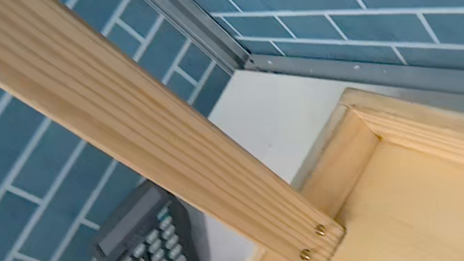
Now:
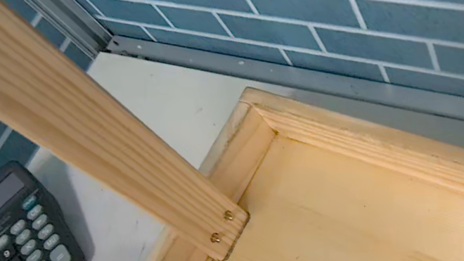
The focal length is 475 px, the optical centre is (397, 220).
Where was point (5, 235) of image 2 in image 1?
[142, 243]
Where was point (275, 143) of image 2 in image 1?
[379, 150]
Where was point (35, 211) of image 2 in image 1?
[166, 222]
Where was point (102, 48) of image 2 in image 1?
[240, 67]
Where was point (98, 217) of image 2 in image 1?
[217, 228]
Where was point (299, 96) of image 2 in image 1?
[409, 96]
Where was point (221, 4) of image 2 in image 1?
[331, 3]
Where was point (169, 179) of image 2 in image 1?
[249, 189]
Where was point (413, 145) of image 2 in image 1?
out of view
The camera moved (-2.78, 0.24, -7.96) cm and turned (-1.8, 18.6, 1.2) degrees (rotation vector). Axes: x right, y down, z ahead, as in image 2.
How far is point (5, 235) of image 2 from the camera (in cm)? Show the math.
Same point in image 1: (142, 243)
Lens distortion: small
With the camera's turn undone = (142, 243) rotated by (1.8, -18.6, -1.2) degrees = (-108, 241)
Disparity in x = -108 − 5 = -113 px
Pixels from centre = -108 − 397 = -505 px
Depth = (focal length × move right − pixels from centre × move ahead) / disparity = (475 × (-2.78) − (-505) × (-7.96)) / (-113) = (-1320.5 − 4019.8) / (-113) = -5340.3 / (-113) = 47.3 cm
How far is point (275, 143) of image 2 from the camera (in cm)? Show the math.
Same point in image 1: (379, 150)
Lens distortion: small, but non-square pixels can throw off triangulation
Depth by eye ≈ 45.6 cm
